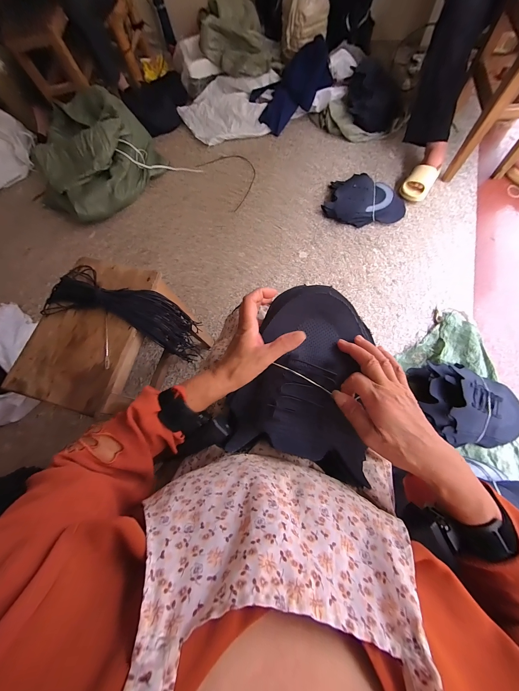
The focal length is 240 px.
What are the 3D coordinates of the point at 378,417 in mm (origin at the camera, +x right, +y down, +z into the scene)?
(128, 78, 261)

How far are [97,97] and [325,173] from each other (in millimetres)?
1023

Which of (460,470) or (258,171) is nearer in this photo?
(460,470)

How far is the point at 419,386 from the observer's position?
728 mm

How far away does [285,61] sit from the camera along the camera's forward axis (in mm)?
1202

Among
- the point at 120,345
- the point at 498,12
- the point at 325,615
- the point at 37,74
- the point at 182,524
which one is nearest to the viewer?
the point at 325,615

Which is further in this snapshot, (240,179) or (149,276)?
(240,179)

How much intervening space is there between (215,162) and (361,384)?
53.32 inches

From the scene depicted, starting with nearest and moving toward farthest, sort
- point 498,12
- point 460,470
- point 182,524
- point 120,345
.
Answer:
point 182,524, point 460,470, point 120,345, point 498,12

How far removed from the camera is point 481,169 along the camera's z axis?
1080 mm

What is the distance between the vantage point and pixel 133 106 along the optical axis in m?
1.294

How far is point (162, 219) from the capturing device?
42.90 inches

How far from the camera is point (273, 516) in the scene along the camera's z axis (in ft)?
0.652

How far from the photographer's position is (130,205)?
43.38 inches

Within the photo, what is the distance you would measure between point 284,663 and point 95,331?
21.54 inches

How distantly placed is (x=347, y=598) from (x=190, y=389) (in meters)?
0.231

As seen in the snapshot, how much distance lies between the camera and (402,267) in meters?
0.921

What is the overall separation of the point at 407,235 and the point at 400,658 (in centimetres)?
114.9

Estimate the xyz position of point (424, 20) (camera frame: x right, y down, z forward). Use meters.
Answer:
(0.828, -1.629, 1.208)

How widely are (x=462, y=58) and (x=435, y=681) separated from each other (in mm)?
1498

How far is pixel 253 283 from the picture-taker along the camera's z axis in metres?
0.966

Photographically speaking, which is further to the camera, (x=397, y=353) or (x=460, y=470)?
(x=397, y=353)

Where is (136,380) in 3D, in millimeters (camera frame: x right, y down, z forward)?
(-438, 126, 859)
